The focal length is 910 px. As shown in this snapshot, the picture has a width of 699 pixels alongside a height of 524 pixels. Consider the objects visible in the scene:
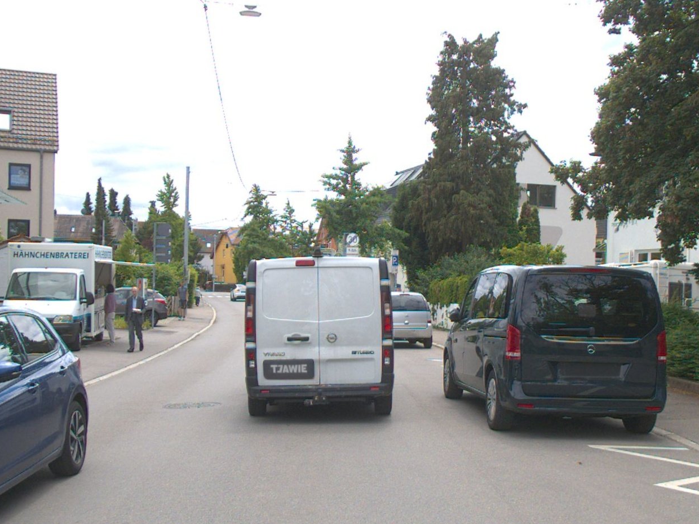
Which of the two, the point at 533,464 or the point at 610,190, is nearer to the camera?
the point at 533,464

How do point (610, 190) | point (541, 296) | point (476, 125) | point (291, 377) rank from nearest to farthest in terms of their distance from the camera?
point (291, 377), point (541, 296), point (610, 190), point (476, 125)

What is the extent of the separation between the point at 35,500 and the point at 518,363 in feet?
17.1

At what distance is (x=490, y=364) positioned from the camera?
10588 millimetres

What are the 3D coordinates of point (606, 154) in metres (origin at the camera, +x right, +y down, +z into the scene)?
(4.84, -1.92, 17.12)

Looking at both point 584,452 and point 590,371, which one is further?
point 590,371

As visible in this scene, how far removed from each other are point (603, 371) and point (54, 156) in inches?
1686

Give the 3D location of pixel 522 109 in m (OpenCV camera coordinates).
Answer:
(8.74, -7.34, 46.13)

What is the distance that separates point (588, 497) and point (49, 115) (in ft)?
157

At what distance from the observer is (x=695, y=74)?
17.7m

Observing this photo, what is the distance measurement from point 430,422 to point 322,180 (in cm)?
3224

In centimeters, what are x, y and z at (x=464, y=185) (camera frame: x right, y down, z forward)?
(569, -362, 4524)

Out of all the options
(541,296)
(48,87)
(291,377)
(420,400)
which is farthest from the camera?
(48,87)

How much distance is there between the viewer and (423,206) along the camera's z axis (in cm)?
4634

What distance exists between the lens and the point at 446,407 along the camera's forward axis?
1234 cm

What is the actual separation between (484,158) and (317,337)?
117 feet

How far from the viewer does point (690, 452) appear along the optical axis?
29.7ft

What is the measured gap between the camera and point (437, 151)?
148 ft

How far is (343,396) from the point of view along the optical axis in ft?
34.6

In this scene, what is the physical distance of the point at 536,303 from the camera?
10.0 metres

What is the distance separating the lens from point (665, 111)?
15160 mm

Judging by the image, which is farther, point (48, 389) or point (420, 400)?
point (420, 400)

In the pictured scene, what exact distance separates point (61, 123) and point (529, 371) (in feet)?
146
